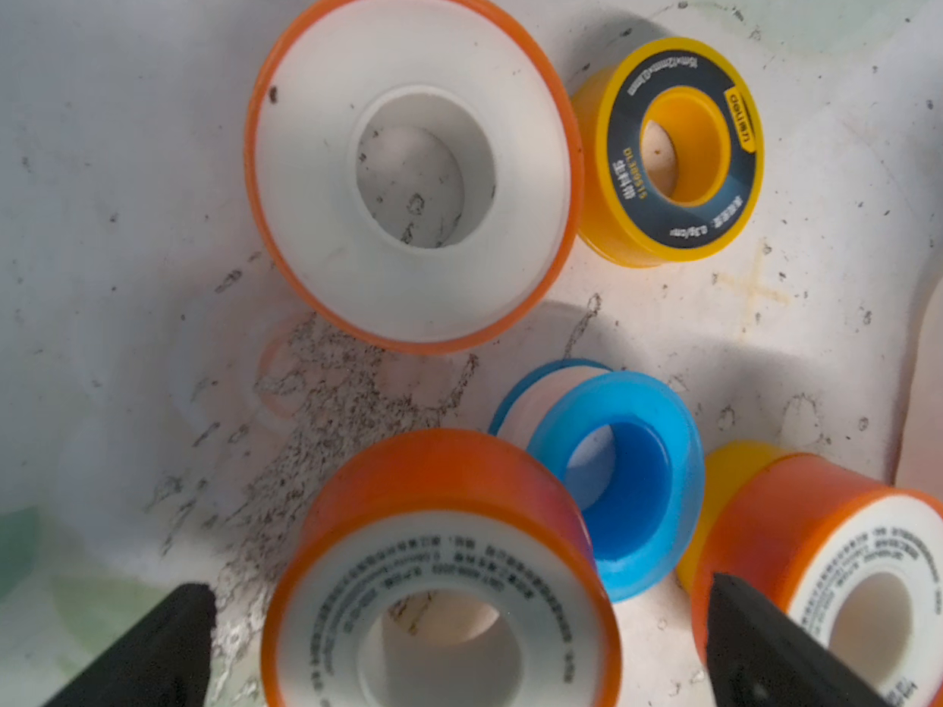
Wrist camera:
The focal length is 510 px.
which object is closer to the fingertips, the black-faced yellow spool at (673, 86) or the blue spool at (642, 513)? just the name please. the blue spool
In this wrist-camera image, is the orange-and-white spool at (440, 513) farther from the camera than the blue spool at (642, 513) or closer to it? closer
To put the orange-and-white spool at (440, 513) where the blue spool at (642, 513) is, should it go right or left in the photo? right
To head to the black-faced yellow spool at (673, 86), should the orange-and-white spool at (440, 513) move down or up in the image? up
